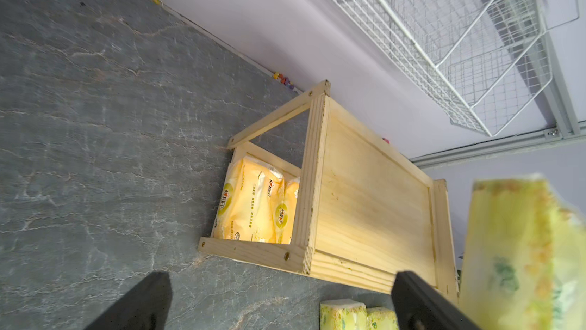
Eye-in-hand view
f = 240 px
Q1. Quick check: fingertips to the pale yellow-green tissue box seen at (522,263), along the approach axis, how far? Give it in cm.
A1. 3.3 cm

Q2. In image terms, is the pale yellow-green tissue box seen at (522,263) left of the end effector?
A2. No

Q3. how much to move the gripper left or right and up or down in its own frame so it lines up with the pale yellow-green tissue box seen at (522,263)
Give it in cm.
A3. Right by 14.4 cm, down by 3.1 cm

